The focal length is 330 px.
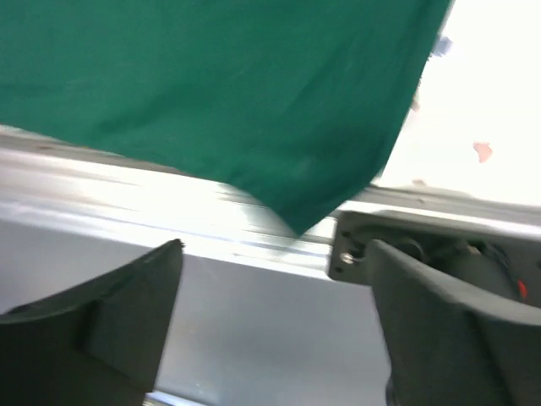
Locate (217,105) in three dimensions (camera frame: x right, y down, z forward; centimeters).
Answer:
(-4.1, -7.1, 22.7)

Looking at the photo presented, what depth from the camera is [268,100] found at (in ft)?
0.713

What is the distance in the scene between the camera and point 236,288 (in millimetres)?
342

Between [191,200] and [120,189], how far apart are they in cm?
6.9

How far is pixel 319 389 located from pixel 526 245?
30.9cm

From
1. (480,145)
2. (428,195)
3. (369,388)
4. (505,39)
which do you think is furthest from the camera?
(369,388)

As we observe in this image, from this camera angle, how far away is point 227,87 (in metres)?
0.219

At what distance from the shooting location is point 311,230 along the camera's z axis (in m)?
0.277

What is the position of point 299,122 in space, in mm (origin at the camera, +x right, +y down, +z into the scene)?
(15, -57, 221)

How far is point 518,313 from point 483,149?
0.573 ft

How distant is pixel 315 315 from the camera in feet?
1.115

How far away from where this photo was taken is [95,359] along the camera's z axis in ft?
0.257

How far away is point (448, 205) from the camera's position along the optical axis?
0.238 meters

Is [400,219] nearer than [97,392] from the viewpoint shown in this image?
No

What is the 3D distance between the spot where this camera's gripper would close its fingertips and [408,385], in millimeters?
73

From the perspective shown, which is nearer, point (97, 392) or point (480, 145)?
point (97, 392)

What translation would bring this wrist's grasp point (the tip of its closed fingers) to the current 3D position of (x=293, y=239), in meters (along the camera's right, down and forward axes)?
(0.016, 0.009, 0.137)

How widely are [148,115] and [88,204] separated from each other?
0.132m

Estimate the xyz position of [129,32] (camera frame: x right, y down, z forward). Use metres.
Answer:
(-0.095, -0.113, 0.212)

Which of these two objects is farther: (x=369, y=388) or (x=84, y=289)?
(x=369, y=388)

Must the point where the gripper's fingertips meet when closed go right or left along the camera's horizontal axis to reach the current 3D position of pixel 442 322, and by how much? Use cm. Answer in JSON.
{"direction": "right", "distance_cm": 4.2}

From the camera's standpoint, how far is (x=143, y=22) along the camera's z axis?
0.206m

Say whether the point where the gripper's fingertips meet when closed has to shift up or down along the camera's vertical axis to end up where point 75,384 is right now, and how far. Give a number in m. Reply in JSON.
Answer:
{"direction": "down", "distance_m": 0.021}

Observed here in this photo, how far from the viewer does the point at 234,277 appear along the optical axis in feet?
1.094

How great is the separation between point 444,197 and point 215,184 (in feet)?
0.568

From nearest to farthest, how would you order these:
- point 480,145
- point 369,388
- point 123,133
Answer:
point 480,145 < point 123,133 < point 369,388

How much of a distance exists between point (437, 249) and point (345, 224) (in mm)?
70
